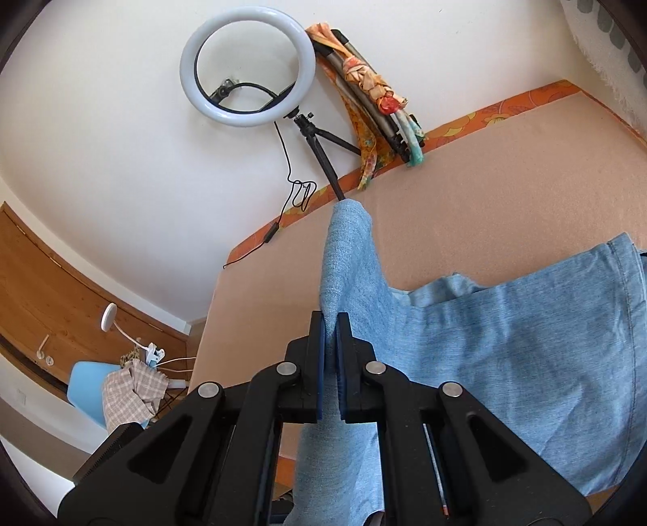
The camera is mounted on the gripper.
Prompt: At what distance from the camera does the pants at (x=505, y=356) appear, in millimetres? Just the number. Answer "n/a" if you can't see it.
Response: 178

Prompt: Between the surface at (x=285, y=234) and the surface at (x=389, y=50), which is nearer the lens?
Response: surface at (x=389, y=50)

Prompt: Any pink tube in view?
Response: no

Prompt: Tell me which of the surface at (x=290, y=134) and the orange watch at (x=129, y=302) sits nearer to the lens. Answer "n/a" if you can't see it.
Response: n/a

